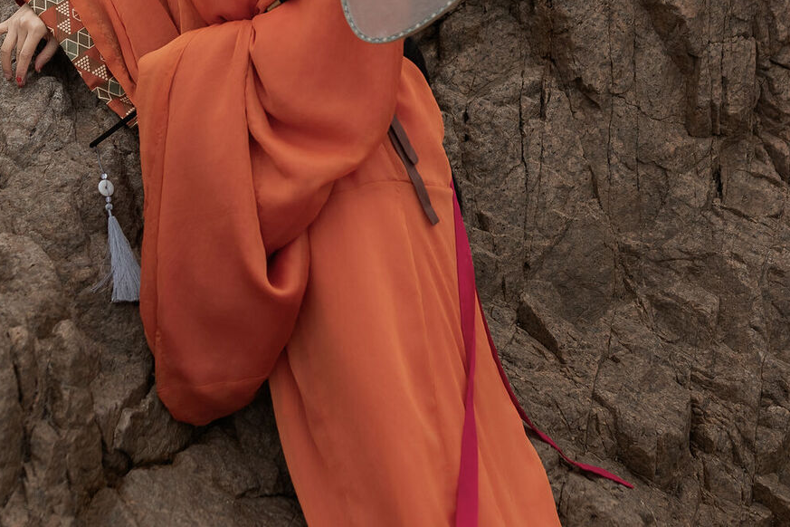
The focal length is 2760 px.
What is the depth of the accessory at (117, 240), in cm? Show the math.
Edges: (101, 164), (115, 301)
Actual span ≈ 19.5 cm
Span in the image = √((115 - 101)² + (301 - 164)²) = 138 px
Depth = focal length · actual span / span in the image = 2760 · 19.5 / 138 = 390.0 cm
